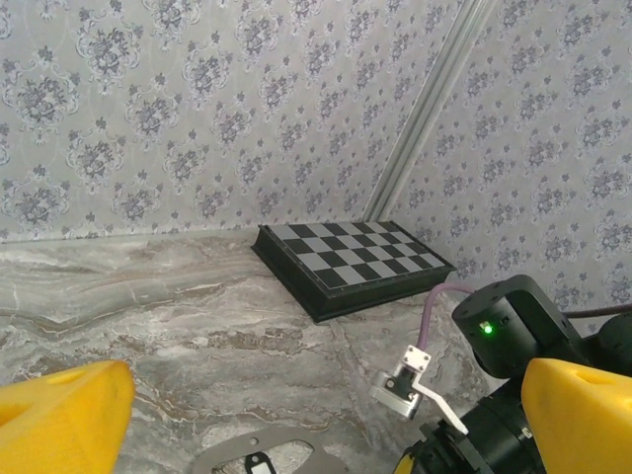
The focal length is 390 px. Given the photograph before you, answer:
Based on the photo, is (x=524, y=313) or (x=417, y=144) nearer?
(x=524, y=313)

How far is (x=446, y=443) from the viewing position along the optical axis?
296 millimetres

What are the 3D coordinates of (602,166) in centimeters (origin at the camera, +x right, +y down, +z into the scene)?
(46.2, -11.7, 62.8)

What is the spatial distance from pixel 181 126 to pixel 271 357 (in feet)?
1.07

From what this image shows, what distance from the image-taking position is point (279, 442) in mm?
354

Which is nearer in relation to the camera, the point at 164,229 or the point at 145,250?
the point at 145,250

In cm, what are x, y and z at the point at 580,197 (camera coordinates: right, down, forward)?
(44.1, -6.9, 65.3)

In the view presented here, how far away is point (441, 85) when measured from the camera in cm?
79.2

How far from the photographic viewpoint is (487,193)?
76.2 centimetres

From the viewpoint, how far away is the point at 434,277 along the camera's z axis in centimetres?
71.5

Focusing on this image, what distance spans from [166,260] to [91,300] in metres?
0.12

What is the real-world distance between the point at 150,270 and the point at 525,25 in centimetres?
75.2

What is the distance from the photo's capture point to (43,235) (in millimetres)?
482

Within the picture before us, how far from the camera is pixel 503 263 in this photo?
0.75m

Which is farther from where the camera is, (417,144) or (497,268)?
(417,144)

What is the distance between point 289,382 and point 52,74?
0.41 m

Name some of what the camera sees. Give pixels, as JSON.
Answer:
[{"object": "small dark key", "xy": [259, 463]}]

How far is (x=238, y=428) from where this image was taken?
352mm
